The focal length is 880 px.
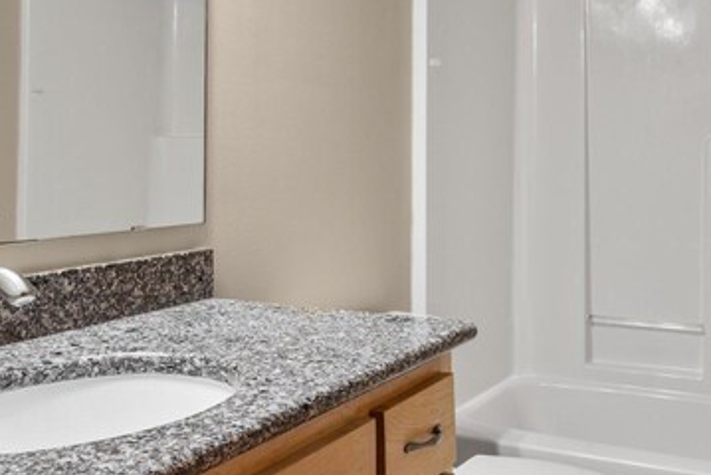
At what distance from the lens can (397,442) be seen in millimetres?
1216

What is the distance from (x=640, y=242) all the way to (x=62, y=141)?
6.79ft

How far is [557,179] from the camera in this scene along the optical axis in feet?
10.1

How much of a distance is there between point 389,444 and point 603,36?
2.16 metres

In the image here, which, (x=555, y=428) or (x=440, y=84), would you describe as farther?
(x=555, y=428)

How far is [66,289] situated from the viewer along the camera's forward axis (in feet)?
4.64

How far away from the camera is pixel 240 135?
1.81m

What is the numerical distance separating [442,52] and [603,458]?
3.92 feet

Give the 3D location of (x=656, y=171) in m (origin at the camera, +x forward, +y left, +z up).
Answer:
(2.89, -1.01, 0.22)

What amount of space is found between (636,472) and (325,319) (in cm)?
105

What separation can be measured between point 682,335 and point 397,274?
3.56 ft

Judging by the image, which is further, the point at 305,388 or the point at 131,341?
the point at 131,341

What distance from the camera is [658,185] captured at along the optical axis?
2887 millimetres

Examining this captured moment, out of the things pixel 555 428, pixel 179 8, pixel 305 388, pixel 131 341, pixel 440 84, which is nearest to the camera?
pixel 305 388

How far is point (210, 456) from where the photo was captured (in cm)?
86

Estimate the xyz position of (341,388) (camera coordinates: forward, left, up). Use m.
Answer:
(1.06, 0.02, -0.18)

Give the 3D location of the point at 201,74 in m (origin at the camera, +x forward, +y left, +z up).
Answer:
(1.71, 0.30, 0.32)

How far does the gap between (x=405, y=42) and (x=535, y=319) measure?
1.23 metres

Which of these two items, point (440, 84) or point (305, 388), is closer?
point (305, 388)

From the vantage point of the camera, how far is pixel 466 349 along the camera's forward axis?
2735mm

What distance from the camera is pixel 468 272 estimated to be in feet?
9.14

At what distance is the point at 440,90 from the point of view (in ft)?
8.33

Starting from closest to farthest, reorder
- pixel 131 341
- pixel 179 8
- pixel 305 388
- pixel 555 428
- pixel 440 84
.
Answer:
pixel 305 388
pixel 131 341
pixel 179 8
pixel 440 84
pixel 555 428
